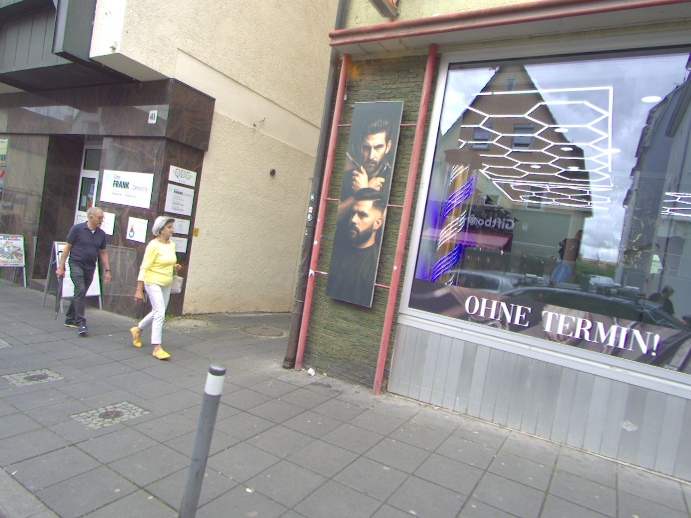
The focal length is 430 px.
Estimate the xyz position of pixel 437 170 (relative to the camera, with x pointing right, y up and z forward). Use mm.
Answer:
(1001, 923, 4615)

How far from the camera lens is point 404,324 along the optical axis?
4432mm

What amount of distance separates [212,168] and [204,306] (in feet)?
7.89

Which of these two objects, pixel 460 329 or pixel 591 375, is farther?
pixel 460 329

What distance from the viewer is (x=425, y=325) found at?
4.27 m

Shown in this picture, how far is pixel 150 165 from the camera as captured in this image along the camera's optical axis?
6.86 m

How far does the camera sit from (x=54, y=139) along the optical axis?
8.82m

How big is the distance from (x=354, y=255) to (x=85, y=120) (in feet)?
20.5

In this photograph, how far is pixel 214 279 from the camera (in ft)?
25.9

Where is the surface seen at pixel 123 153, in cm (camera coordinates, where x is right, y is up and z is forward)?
(-375, 171, 731)

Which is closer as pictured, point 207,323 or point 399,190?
point 399,190

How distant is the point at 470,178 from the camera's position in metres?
4.47

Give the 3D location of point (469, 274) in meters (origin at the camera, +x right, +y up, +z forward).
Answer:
(1.28, -0.16, 4.39)

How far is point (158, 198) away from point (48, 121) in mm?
3797

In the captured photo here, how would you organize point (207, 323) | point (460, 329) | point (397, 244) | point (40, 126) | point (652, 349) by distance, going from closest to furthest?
point (652, 349)
point (460, 329)
point (397, 244)
point (207, 323)
point (40, 126)

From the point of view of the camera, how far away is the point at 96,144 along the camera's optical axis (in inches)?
356

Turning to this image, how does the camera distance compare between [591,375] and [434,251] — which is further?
[434,251]

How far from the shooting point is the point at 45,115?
872 centimetres

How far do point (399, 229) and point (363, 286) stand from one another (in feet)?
2.26

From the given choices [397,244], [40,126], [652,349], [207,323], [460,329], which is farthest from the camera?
[40,126]

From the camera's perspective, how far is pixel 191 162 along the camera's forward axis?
7.15 meters

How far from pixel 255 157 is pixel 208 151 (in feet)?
3.80

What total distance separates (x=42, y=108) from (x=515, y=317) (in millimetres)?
9757
